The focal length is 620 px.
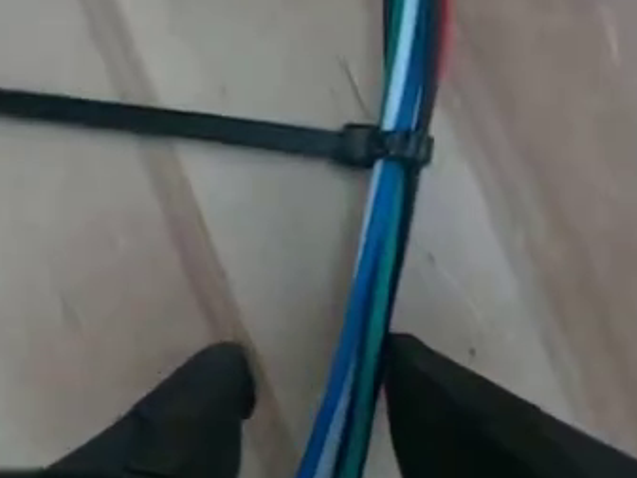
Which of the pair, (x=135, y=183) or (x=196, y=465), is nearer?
(x=196, y=465)

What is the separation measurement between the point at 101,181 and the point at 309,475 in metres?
0.052

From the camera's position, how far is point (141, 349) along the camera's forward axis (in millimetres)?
86

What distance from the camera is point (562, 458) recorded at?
65 millimetres

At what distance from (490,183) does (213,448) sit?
0.196 feet

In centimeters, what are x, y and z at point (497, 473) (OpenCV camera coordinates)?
(1.9, 2.5, 6.8)

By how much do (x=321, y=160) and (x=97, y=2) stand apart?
40 mm

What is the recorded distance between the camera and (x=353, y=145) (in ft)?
0.303

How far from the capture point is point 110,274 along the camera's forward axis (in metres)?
0.085

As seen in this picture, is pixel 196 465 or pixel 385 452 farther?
pixel 385 452

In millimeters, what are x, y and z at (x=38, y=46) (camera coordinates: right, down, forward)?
(-41, -28, 85)

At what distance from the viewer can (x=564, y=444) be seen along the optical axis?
0.225ft

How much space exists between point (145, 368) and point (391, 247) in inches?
1.59

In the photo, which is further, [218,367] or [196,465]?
[218,367]

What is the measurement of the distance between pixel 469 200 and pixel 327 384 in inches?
1.43

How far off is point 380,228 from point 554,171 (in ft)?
0.106

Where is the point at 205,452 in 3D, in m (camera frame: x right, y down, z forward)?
(-0.012, 0.023, 0.066)

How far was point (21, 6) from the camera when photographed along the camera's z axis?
0.086 metres

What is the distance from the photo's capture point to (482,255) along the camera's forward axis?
0.100m

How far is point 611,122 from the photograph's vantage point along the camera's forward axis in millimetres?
105

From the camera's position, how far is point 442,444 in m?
0.082
